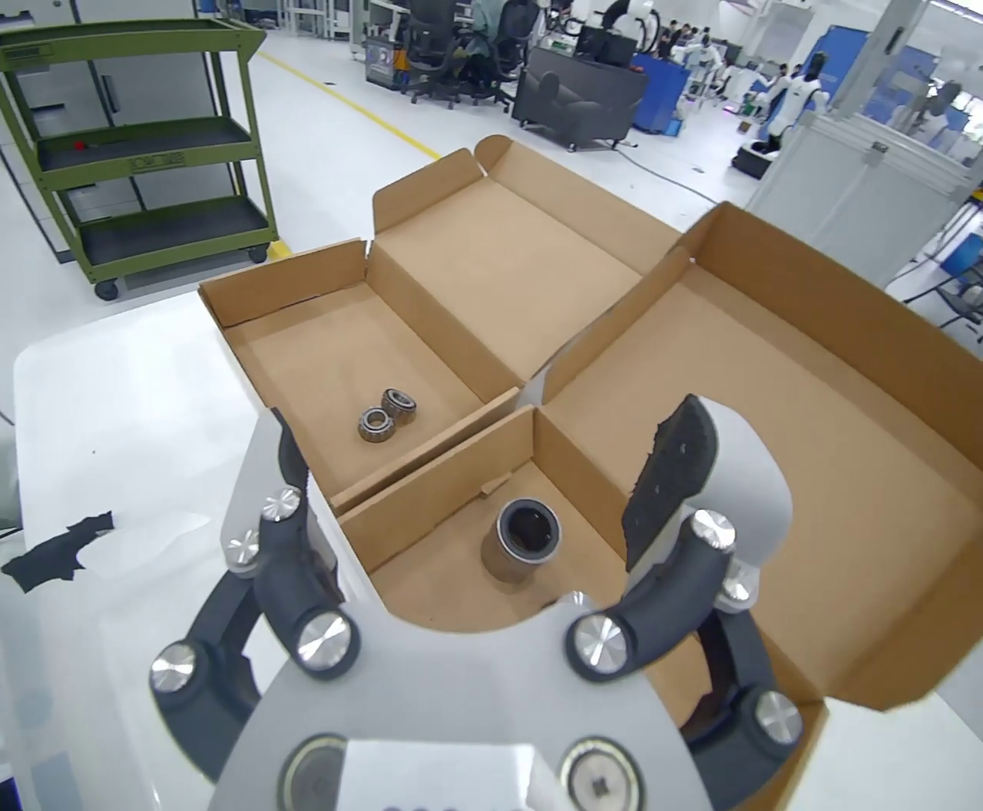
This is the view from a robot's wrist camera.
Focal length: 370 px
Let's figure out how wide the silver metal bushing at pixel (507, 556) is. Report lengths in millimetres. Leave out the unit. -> 48
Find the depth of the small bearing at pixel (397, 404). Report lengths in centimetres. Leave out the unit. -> 38.1
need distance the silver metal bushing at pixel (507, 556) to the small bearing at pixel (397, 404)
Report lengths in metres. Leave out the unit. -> 0.188
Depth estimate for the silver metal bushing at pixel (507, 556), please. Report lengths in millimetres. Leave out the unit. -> 268
